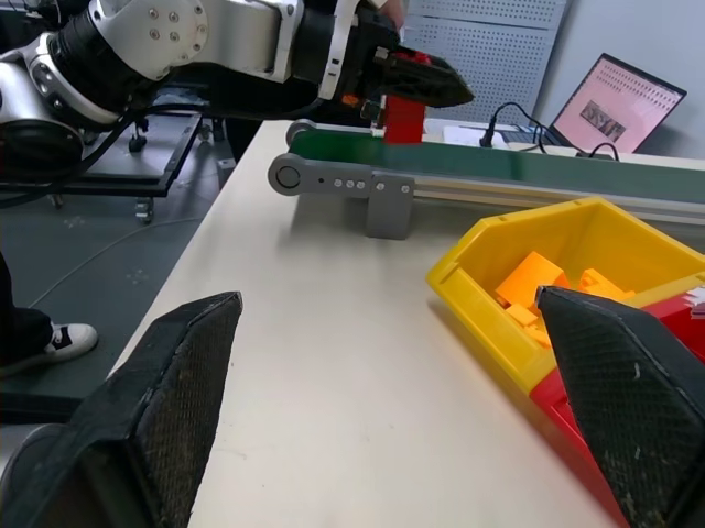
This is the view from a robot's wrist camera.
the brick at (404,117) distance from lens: 14.4 in.
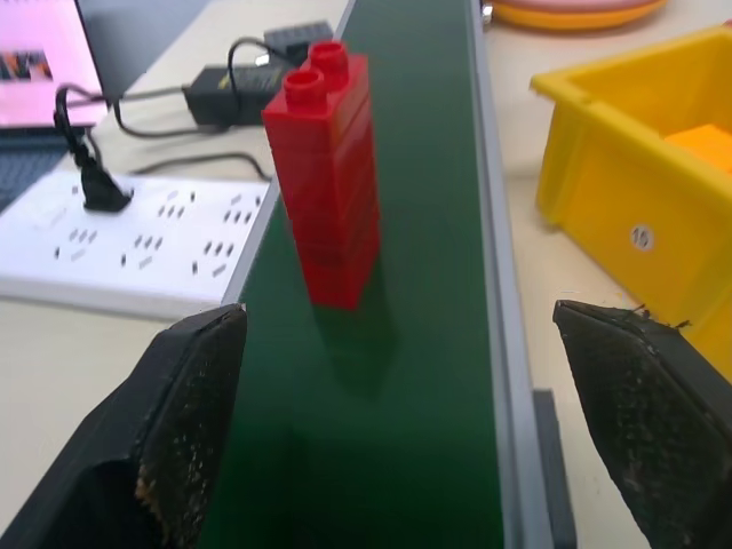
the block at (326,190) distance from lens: 4.8 in.
